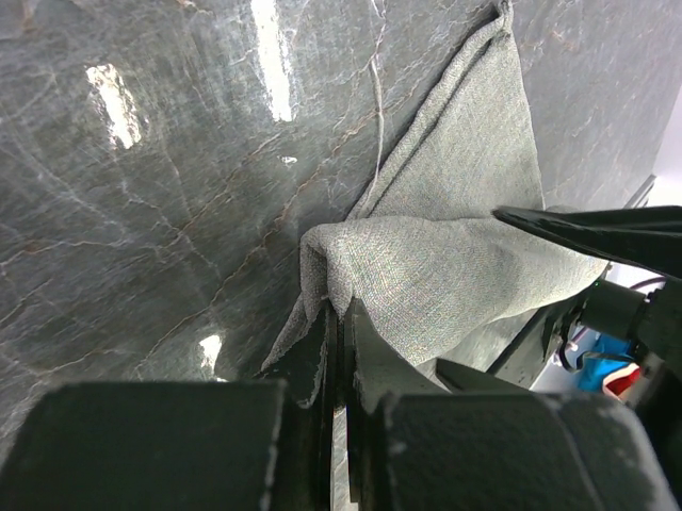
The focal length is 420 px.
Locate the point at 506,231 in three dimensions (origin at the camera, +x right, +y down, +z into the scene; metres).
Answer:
(0.086, -0.014, 0.224)

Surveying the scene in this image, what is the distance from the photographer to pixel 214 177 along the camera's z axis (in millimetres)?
111

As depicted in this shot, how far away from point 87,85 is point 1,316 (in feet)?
0.170

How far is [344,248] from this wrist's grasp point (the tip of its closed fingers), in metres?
0.023

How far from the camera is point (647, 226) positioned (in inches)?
6.59

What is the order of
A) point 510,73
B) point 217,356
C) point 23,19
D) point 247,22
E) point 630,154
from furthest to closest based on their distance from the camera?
point 630,154 > point 510,73 > point 217,356 > point 247,22 > point 23,19

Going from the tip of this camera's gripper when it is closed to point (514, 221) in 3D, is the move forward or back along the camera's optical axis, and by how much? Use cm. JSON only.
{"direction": "forward", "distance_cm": 2.9}

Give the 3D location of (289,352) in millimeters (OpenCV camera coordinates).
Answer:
(-13, 22, 95)

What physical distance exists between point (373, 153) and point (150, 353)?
0.326 feet

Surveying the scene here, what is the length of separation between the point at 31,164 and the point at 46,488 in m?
0.075

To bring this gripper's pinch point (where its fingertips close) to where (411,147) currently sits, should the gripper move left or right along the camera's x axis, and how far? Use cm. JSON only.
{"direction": "right", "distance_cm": 2.8}

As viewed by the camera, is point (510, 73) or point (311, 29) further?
point (510, 73)

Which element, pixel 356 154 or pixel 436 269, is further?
pixel 436 269

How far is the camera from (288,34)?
0.368ft

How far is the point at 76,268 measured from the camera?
94mm

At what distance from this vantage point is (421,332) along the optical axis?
0.169 metres

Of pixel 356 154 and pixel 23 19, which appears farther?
pixel 356 154

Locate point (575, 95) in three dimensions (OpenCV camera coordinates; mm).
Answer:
(157, -111, 283)

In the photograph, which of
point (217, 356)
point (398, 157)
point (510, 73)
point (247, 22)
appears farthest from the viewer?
point (510, 73)

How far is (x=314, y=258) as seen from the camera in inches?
5.72

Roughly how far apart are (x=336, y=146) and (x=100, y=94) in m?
0.072

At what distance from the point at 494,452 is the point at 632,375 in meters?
0.941

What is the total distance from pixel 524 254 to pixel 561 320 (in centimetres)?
28.9

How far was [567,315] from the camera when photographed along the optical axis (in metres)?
0.472

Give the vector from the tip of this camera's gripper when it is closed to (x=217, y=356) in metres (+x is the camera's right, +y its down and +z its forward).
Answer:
(-0.040, 0.013, -0.015)

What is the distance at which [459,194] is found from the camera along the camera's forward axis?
0.206 metres

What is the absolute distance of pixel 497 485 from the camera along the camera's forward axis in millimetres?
29
